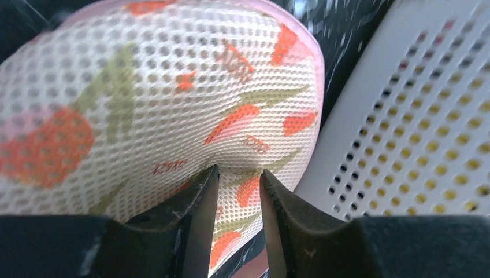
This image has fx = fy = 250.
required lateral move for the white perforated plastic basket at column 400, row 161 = right
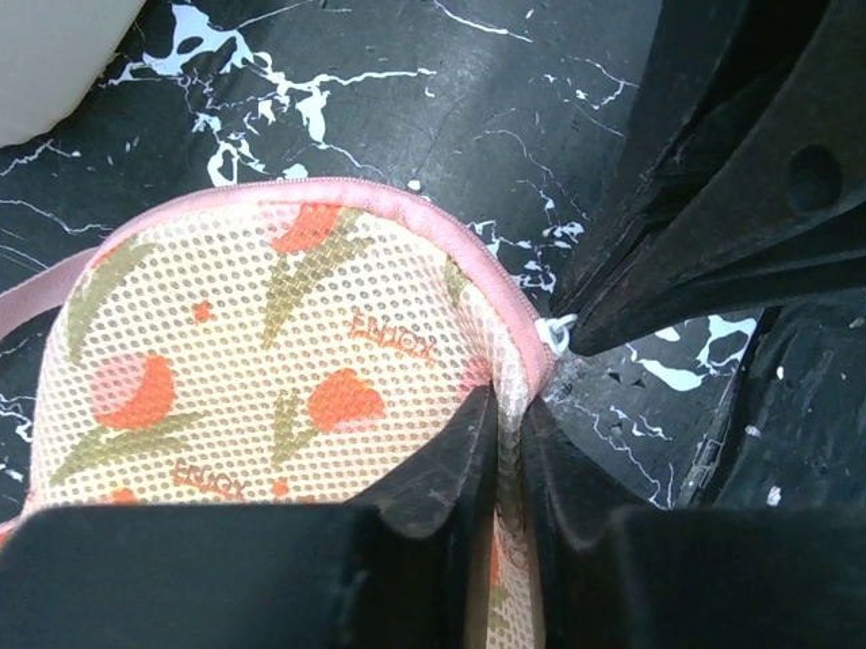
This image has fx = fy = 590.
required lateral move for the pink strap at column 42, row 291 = left
